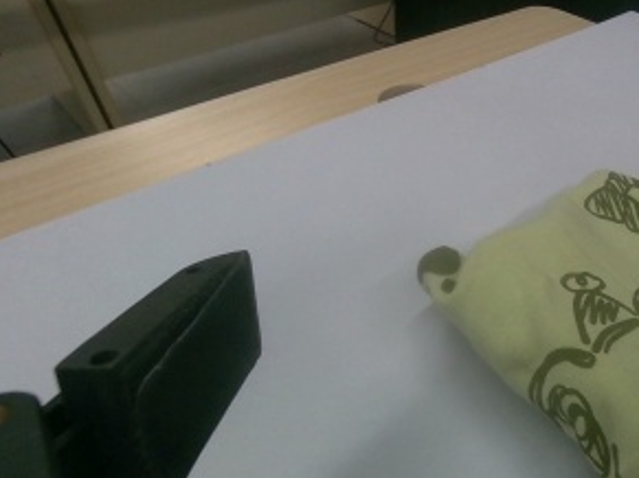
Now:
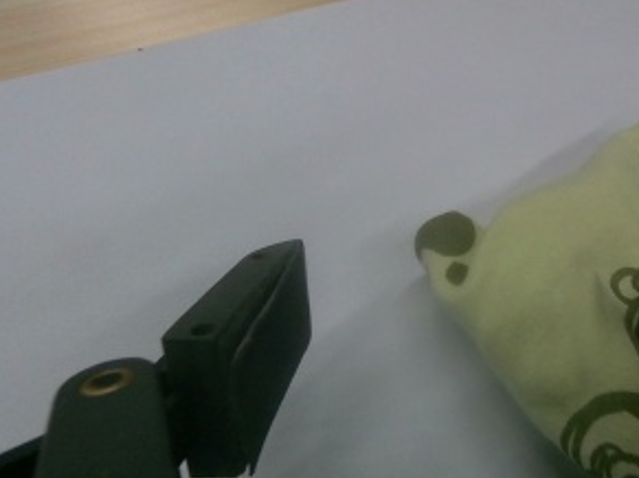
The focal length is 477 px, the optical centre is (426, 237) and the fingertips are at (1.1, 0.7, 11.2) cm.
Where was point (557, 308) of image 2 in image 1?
[519, 300]
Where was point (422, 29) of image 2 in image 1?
[416, 127]
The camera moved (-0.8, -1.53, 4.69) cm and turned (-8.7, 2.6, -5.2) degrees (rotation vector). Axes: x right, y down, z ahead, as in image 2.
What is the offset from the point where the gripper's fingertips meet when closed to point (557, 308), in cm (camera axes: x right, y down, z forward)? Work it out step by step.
In image 1: (519, 300)
Lens distortion: small
Corrected for the turn = (519, 300) rotated by (8.7, -2.6, 5.2) degrees = (493, 234)
Parallax in y = 234 - 308 = -74 px
Pixels from centre = 234 - 237 = -3 px
Depth = (focal length · move down - pixels from centre · move ahead) / parallax = (477 · (-1.53) - (-3) · 4.69) / (-74) = (-729.81 - (-14.07)) / (-74) = -715.74 / (-74) = 9.7 cm
Right of the camera = (x - centre x) · depth / focal length = (557 - 426) · 9.7 / 477 = 2.7 cm
Down from the camera = (y - centre y) · depth / focal length = (308 - 237) · 9.7 / 477 = 1.4 cm
Offset = (right, down, depth) - fingertips = (2.7, 1.4, 9.7) - (1.1, 0.7, 11.2) = (1.6, 0.7, -1.5) cm
If I closed now, would that point be between the fingertips? yes
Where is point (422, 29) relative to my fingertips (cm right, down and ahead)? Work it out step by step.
In image 1: (416, 127)
Lens distortion: small, but the shift is too small to rely on once the turn is undone
Depth ≈ 21.1 cm
Right of the camera = (x - centre x) · depth / focal length = (422 - 426) · 21.1 / 477 = -0.2 cm
Down from the camera = (y - centre y) · depth / focal length = (29 - 237) · 21.1 / 477 = -9.2 cm
Offset = (right, down, depth) - fingertips = (-0.2, -9.2, 21.1) - (1.1, 0.7, 11.2) = (-1.3, -9.9, 9.9) cm
If I closed now, would that point be between the fingertips? no
